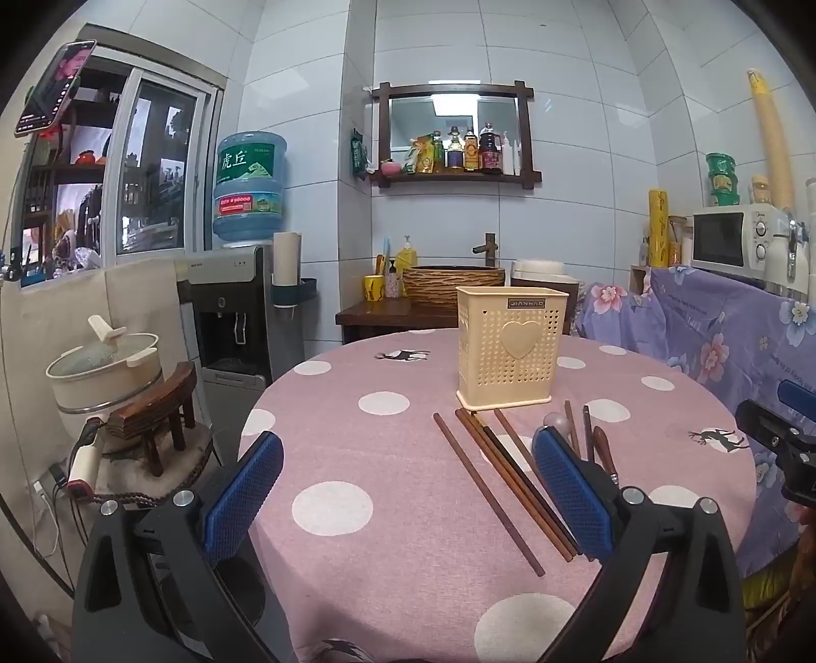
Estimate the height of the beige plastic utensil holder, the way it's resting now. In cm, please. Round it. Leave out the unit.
15
